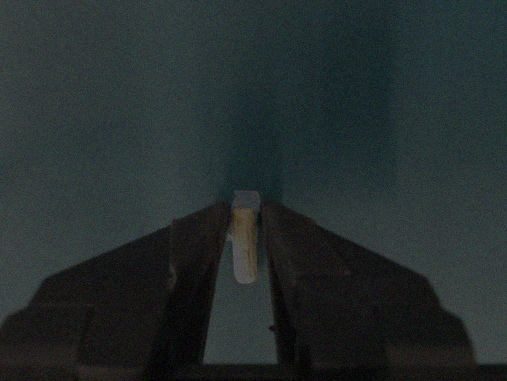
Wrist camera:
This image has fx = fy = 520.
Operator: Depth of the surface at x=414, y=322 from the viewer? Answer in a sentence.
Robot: From the lens, the surface at x=414, y=322 is about 7.8 cm away.
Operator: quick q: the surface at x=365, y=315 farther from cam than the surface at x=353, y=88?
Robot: no
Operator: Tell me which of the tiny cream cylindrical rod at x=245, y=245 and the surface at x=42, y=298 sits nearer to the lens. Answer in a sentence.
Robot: When the tiny cream cylindrical rod at x=245, y=245 and the surface at x=42, y=298 are compared by distance to the camera, the closer is the surface at x=42, y=298.
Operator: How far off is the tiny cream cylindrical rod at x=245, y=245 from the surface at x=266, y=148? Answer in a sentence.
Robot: The distance separating the surface at x=266, y=148 and the tiny cream cylindrical rod at x=245, y=245 is roughly 3.5 cm.
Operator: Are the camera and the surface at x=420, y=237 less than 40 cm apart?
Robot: yes
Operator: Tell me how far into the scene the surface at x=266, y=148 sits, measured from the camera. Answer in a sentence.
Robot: Seen from the camera, the surface at x=266, y=148 lies at a depth of 17.9 cm.
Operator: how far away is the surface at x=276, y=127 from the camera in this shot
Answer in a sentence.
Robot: Seen from the camera, the surface at x=276, y=127 lies at a depth of 17.7 cm.
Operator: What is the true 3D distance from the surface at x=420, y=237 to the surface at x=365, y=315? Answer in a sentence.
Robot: Between the surface at x=420, y=237 and the surface at x=365, y=315, the distance is 11.5 cm.
